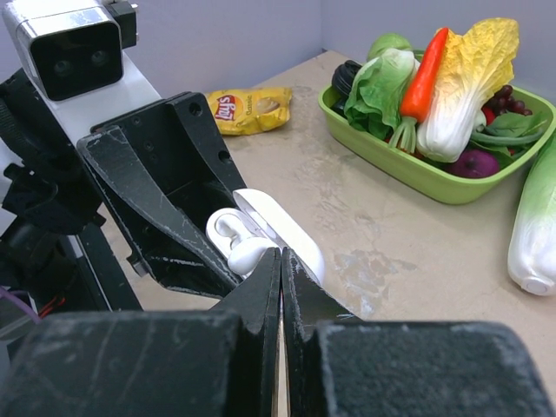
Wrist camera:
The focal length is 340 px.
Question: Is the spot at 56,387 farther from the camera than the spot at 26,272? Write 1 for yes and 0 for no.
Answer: 0

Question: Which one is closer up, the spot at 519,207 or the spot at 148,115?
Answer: spot at 148,115

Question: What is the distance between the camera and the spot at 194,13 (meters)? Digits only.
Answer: 0.687

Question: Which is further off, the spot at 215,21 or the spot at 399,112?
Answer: spot at 215,21

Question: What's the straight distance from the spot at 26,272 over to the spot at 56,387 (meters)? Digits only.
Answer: 0.498

